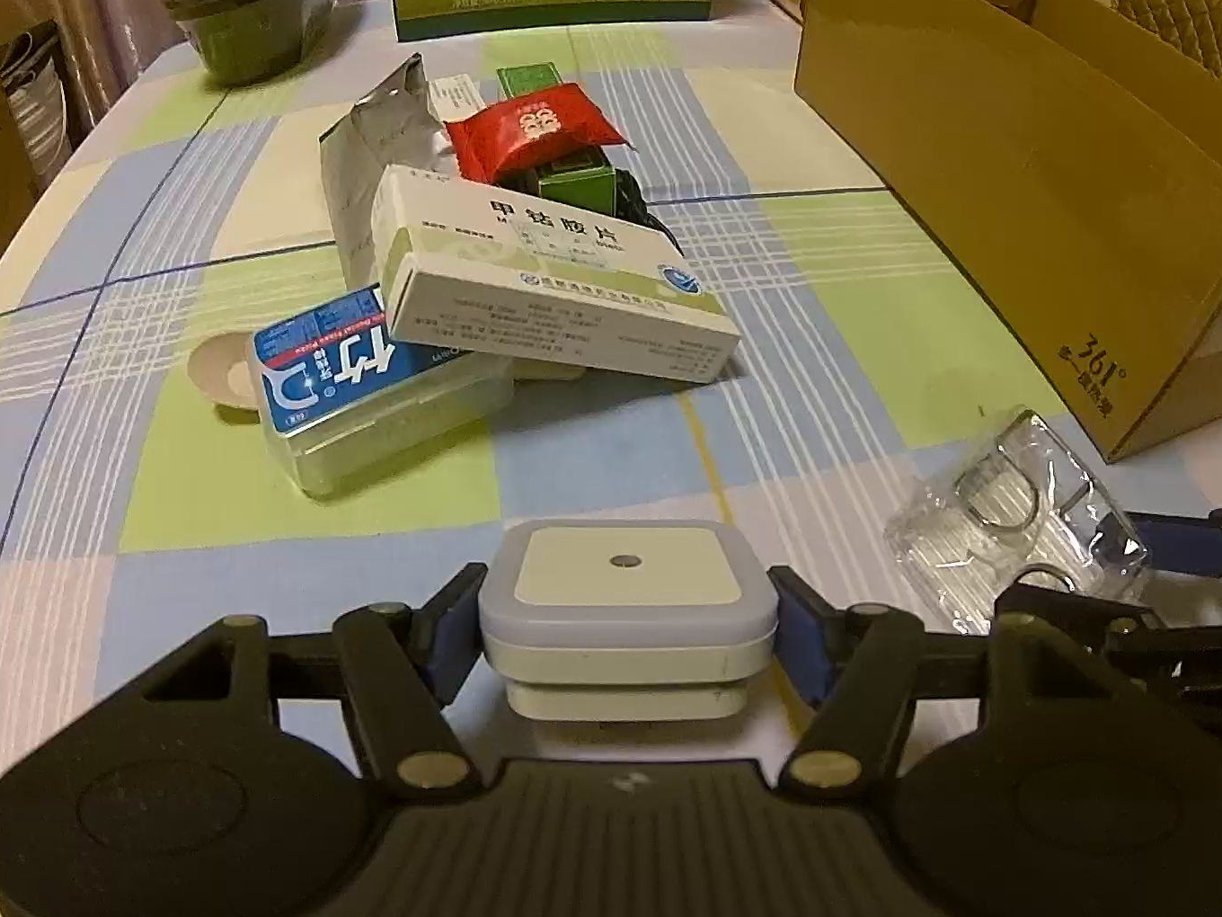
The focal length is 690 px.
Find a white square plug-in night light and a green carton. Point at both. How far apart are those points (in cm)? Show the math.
White square plug-in night light: pixel (628, 609), depth ≈ 11.9 cm
Green carton: pixel (577, 182), depth ≈ 24.9 cm
Gap across the image ≈ 12.8 cm
Depth gap = 24.9 - 11.9 = 13.0 cm
Straight-line distance = sqrt(gap across the image^2 + depth gap^2) = sqrt(12.8^2 + 13.0^2) = 18.2 cm
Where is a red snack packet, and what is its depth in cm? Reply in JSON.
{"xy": [532, 128], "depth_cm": 23.6}
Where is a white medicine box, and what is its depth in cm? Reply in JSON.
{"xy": [554, 285], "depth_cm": 19.7}
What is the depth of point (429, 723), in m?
0.069
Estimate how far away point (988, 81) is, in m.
0.251
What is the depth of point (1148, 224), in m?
0.192
